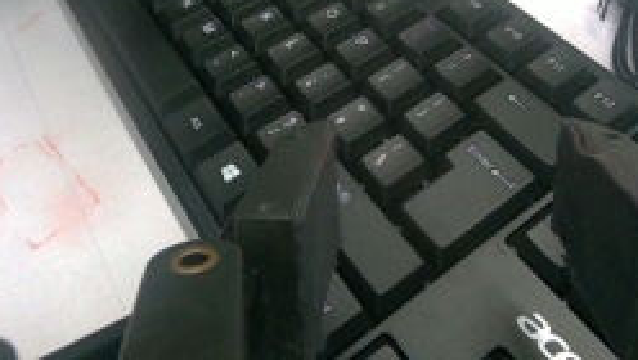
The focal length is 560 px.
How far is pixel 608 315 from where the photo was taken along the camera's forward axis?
0.262 feet

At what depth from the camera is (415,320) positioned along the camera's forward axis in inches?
5.23

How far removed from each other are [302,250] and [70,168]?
15.0 centimetres

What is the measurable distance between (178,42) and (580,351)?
16.2 centimetres

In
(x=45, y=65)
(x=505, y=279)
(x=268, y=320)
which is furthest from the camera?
(x=45, y=65)

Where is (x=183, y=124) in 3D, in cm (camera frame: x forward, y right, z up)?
(17.9, -4.1, 1.7)

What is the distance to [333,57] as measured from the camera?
185 mm

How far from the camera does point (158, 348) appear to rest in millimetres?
59

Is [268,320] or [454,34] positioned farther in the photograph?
[454,34]

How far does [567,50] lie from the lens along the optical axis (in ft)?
0.55

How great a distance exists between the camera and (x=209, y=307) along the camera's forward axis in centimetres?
6.4

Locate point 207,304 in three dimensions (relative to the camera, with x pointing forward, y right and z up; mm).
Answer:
(65, -12, -14)

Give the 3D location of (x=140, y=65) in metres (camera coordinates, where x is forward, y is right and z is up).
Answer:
(0.199, -0.060, 0.040)

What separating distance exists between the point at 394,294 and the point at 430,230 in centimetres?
1.8

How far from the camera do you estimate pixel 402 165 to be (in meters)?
0.15

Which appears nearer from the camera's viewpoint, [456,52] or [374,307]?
[374,307]

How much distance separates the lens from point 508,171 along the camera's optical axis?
14.5 cm

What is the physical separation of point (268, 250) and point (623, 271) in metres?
0.05

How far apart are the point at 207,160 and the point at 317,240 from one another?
93 mm

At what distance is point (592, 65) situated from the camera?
0.16 metres

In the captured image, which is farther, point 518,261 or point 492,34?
point 492,34

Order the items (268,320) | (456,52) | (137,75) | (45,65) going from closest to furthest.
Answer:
(268,320), (456,52), (137,75), (45,65)

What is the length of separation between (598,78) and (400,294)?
90 millimetres
